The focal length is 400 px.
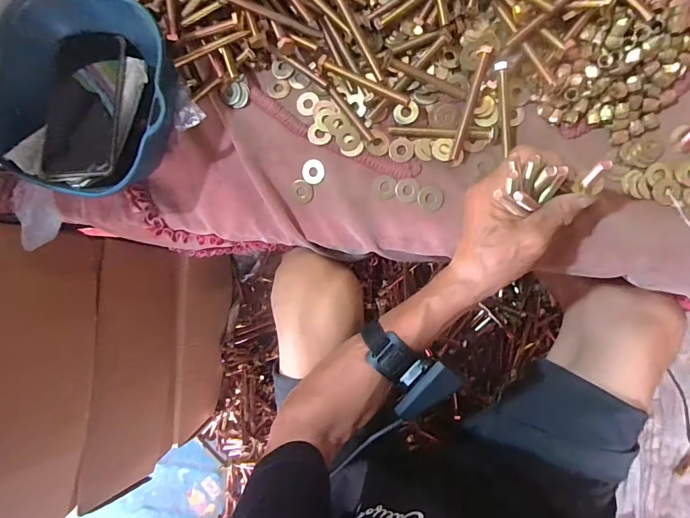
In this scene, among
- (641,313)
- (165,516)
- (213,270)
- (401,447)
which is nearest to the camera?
(641,313)

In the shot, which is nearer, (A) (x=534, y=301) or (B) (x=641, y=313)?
(B) (x=641, y=313)

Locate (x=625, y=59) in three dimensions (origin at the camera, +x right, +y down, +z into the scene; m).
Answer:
(0.252, -0.179, 0.370)

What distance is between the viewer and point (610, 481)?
0.493 m

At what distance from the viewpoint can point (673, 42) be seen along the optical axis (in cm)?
36.8

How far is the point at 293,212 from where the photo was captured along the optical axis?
1.420ft

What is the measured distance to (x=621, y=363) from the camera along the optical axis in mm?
478

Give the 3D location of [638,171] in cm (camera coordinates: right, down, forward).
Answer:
(27.5, -8.2, 38.6)

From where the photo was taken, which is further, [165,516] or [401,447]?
[165,516]

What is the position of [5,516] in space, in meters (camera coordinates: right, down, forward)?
(-0.372, 0.281, 0.430)

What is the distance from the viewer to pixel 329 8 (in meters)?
0.401

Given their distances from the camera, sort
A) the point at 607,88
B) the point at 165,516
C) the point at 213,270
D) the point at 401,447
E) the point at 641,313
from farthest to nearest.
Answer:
the point at 165,516 → the point at 213,270 → the point at 401,447 → the point at 641,313 → the point at 607,88

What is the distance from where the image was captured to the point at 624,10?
1.213 feet

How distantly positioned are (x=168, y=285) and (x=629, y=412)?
684 mm

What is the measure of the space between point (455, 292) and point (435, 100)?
19.7 cm

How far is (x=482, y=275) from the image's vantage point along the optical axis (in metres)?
0.348

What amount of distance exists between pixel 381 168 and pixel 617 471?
455mm

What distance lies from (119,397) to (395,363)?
0.431 m

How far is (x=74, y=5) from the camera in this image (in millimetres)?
384

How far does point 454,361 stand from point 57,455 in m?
0.574

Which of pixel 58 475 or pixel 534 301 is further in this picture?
pixel 534 301

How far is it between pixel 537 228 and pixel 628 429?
306 mm

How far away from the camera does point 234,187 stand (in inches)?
16.80
